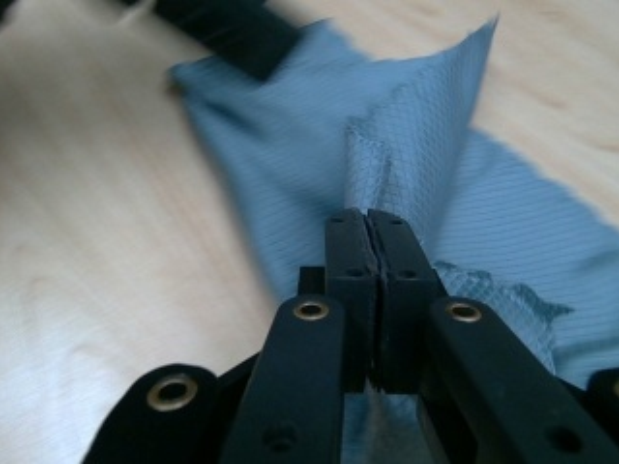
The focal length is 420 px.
Prompt: Roughly how far is pixel (563, 347) from the cloth seen at (422, 145) in the actual scene?
1) 14.8 cm
2) 8.3 cm
3) 4.7 cm
4) 2.6 cm
Response: 2

Prompt: Roughly how far is pixel (254, 196) from pixel (320, 213) in the actual scene?
1) 5.1 cm
2) 3.6 cm
3) 2.6 cm
Response: 3

Prompt: Roughly how far is pixel (101, 122) from pixel (610, 360) in the actual scene?
1) 9.8 cm
2) 14.1 cm
3) 29.1 cm
4) 20.2 cm
Response: 4

Prompt: Roughly how far is pixel (233, 327) from pixel (445, 406) in the actual scene?
1) 8.3 cm
2) 16.3 cm
Response: 1

Prompt: What's the distance from my viewpoint to pixel (254, 196)?
1) 16.0 cm
2) 29.0 cm
3) 4.9 cm
4) 8.8 cm
Response: 1

Prompt: What's the distance from my viewpoint to pixel (563, 347)?
1) 12.2 cm
2) 8.5 cm
Response: 1

Prompt: If I'm looking through this camera, how far away is the cloth seen at (422, 145)?
1) 9.0 cm
2) 27.8 cm
3) 15.8 cm
Response: 3

Prompt: I'd like the distance from the camera to pixel (320, 213).
1) 64.5 cm
2) 15.8 cm
3) 40.4 cm
4) 25.3 cm
Response: 2

